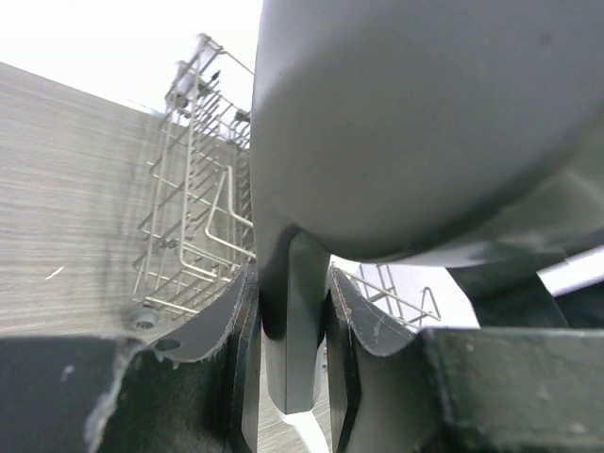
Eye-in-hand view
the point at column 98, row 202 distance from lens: 51.1cm
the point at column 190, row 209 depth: 62.7cm
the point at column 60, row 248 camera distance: 44.2cm
